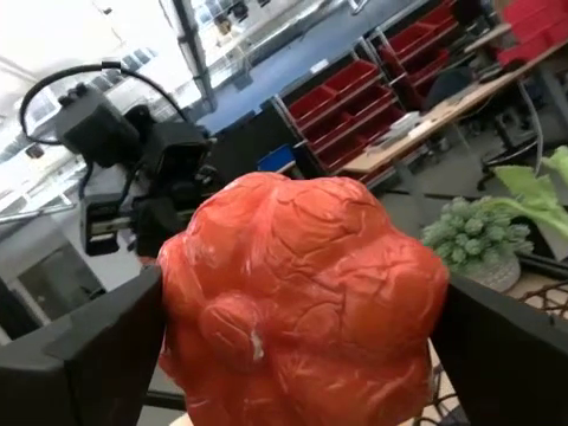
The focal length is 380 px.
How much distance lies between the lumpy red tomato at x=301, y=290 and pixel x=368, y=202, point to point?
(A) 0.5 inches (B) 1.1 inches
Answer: (B)
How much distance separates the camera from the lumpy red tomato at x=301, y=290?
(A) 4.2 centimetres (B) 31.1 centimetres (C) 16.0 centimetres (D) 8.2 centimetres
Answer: (D)
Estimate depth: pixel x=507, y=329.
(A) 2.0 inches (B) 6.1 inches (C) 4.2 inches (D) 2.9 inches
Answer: (D)
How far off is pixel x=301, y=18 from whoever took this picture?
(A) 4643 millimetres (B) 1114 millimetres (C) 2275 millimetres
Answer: (A)
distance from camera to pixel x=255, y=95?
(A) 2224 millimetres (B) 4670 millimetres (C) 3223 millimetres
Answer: (B)
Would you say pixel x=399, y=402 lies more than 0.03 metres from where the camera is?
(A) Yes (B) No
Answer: (A)
